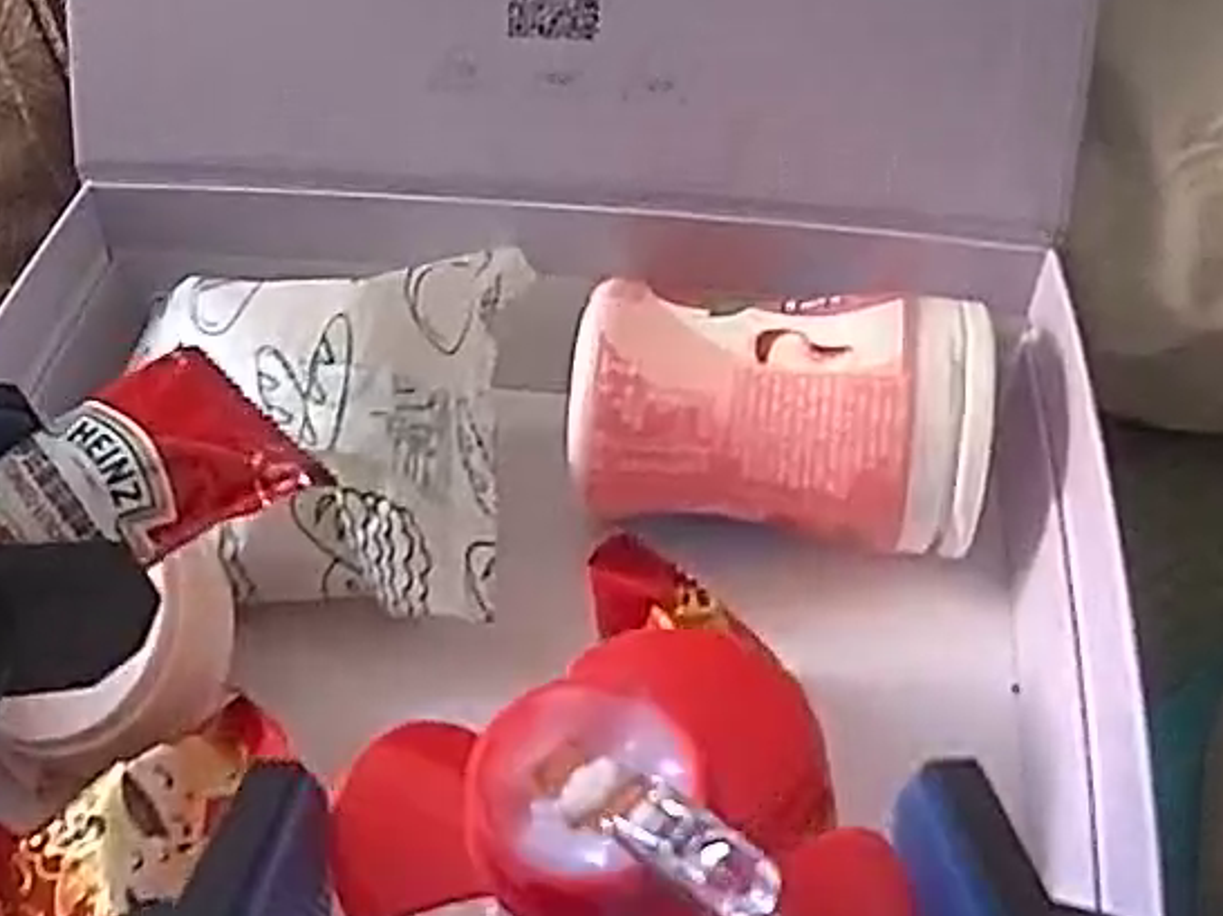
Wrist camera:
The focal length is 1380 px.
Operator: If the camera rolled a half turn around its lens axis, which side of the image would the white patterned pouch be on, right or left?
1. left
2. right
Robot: 2
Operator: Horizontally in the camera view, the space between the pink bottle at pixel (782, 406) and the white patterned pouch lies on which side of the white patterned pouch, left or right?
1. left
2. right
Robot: 2
